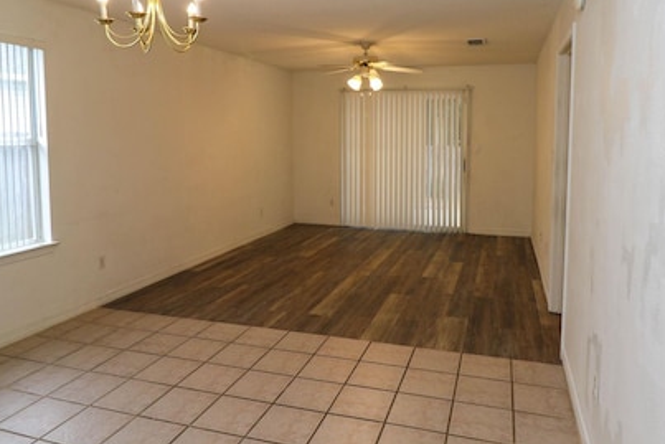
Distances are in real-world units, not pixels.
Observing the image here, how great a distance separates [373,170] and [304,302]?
12.3 ft

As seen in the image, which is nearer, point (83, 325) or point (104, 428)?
point (104, 428)

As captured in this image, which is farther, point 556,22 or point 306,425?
point 556,22

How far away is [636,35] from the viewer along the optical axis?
5.01 feet

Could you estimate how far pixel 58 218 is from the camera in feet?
13.0

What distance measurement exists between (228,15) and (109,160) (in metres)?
1.68

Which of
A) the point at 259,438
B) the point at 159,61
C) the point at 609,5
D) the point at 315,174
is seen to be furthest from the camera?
the point at 315,174

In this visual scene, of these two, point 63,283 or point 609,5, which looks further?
point 63,283

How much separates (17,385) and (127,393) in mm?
721

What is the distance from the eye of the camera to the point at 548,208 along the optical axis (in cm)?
438

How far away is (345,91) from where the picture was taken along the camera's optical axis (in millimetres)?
7637

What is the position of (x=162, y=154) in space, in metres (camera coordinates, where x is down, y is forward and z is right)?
(-0.71, 4.98, -1.74)

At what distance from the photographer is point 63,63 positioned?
151 inches

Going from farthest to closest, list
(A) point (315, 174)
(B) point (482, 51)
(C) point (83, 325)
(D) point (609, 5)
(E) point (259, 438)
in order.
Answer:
(A) point (315, 174) > (B) point (482, 51) > (C) point (83, 325) > (E) point (259, 438) > (D) point (609, 5)

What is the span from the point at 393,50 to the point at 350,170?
8.22 feet

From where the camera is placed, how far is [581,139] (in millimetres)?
2647

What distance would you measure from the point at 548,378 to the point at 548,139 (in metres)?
2.43

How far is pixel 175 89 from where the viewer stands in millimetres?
5067

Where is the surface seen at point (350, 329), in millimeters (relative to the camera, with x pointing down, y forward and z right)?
(812, 3846, 143)

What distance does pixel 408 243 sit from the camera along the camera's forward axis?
6746 mm

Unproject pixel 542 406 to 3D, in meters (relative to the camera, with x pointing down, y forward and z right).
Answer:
(1.00, 2.74, 1.15)

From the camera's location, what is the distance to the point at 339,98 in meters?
7.71

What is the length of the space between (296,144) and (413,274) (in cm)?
368
